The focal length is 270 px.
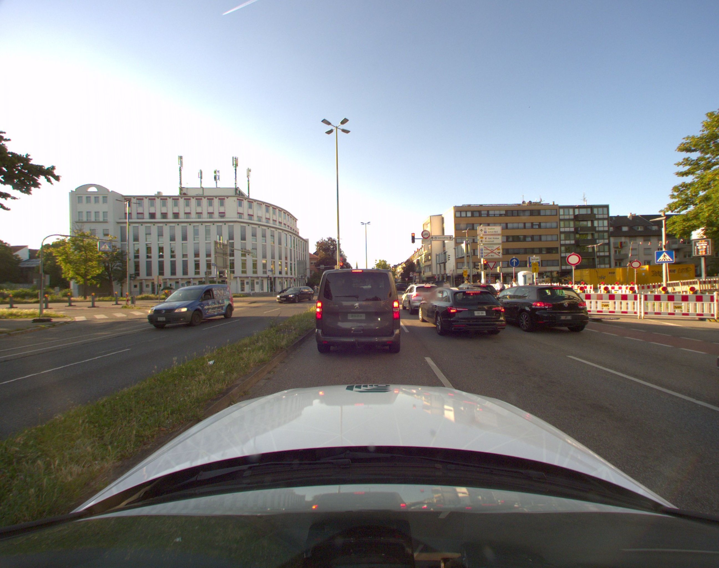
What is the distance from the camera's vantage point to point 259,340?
21.6 feet

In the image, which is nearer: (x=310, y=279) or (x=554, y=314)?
(x=554, y=314)

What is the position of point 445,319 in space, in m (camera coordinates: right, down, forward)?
(2.27, 1.05, 7.57)

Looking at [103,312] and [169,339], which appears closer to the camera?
[169,339]

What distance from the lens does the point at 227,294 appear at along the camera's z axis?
1426 cm

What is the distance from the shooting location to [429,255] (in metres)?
72.5

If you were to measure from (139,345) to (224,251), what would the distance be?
2183cm

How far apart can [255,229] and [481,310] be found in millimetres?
61226

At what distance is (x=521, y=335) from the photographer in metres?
7.81

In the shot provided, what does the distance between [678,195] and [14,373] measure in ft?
95.1

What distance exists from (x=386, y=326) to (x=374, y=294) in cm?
71

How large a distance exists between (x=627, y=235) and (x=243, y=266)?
8784 centimetres

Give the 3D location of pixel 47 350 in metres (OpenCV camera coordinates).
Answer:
(-8.97, 1.91, 7.60)

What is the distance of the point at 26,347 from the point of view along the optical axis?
28.0 ft

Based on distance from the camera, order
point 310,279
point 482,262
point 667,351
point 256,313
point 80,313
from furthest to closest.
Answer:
point 310,279, point 482,262, point 80,313, point 256,313, point 667,351

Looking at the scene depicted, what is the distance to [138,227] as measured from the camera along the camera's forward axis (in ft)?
183

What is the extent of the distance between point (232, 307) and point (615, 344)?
15.5 meters

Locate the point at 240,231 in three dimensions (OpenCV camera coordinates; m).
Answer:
(-26.75, -10.85, 58.20)

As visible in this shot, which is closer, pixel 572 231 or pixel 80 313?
pixel 80 313

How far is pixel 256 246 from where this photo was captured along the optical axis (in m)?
60.6

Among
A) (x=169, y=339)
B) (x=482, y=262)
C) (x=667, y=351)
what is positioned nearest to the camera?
(x=667, y=351)

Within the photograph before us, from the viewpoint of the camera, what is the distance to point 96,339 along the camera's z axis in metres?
9.00

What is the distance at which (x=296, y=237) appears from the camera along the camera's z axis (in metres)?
75.0
